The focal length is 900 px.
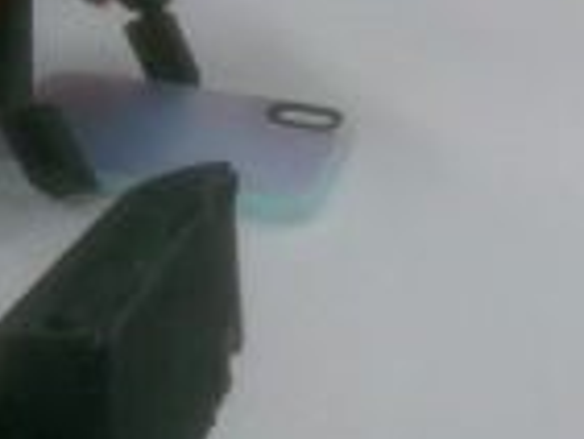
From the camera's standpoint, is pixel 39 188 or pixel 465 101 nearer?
pixel 39 188

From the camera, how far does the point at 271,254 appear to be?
1.105 feet

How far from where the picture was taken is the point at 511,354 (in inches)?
11.36

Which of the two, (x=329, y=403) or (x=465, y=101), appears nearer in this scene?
(x=329, y=403)

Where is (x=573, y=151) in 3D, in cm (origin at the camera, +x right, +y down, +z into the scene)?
(12.4, -3.0, 38.1)

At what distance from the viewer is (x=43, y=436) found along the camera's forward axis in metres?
0.073

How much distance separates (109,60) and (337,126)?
136 mm

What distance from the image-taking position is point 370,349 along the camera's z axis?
0.295 m

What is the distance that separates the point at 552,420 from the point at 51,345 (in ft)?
0.735

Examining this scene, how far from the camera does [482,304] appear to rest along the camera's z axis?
309 millimetres

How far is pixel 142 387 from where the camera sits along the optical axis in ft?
0.250

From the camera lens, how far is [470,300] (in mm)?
310

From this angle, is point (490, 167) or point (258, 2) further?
point (258, 2)

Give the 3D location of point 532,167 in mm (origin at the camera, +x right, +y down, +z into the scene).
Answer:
(103, -22, 373)

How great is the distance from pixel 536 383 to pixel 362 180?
0.125m

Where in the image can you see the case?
(225,151)

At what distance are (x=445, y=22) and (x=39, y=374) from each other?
1.464 feet

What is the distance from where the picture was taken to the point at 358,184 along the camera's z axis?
0.370m
